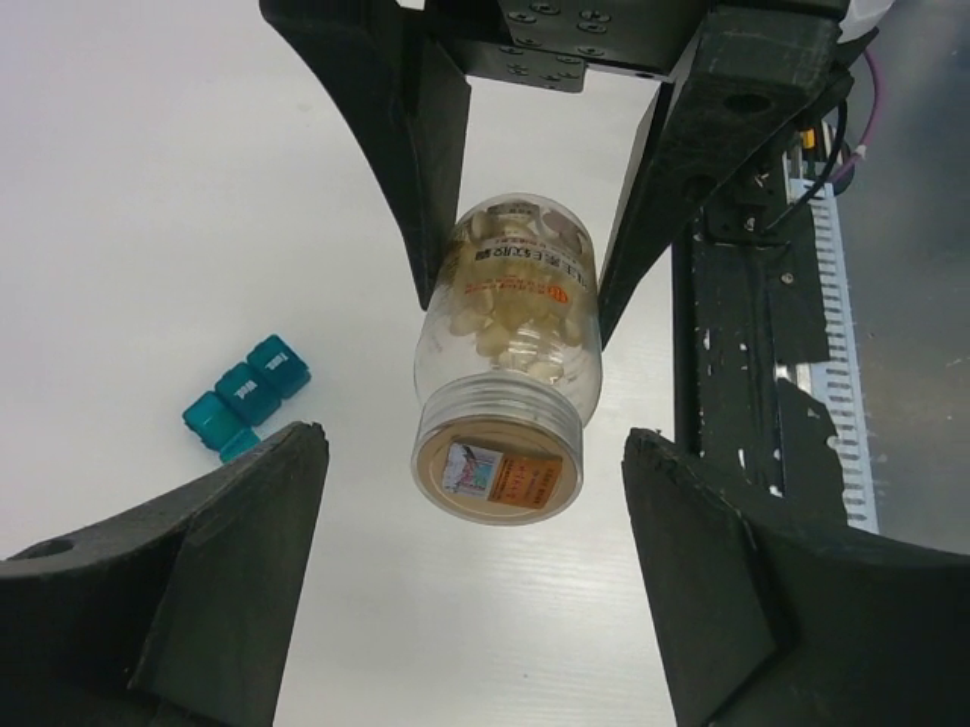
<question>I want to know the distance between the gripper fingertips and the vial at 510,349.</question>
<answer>The gap from the gripper tips to the vial at 510,349 is around 0.025 m.</answer>
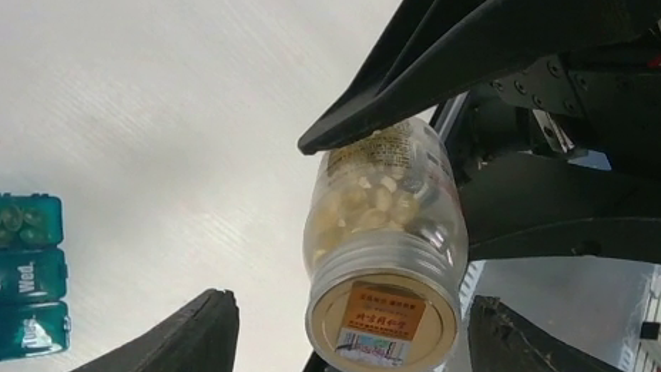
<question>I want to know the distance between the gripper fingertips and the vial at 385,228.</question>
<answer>The gap from the gripper tips to the vial at 385,228 is around 0.021 m.</answer>
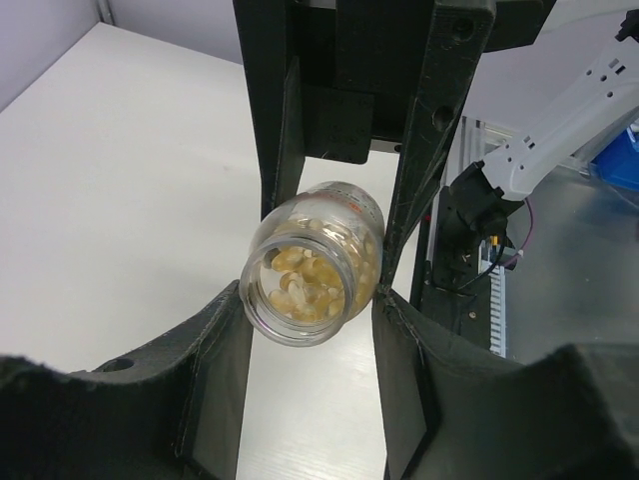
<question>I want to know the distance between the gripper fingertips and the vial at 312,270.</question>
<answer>The gap from the gripper tips to the vial at 312,270 is around 0.023 m.</answer>
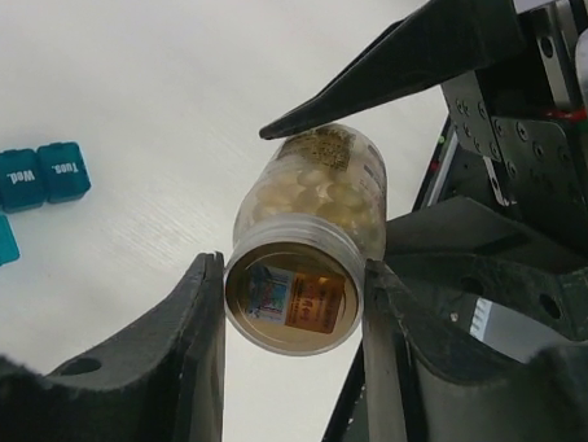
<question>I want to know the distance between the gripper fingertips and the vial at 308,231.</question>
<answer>The gap from the gripper tips to the vial at 308,231 is around 0.019 m.</answer>
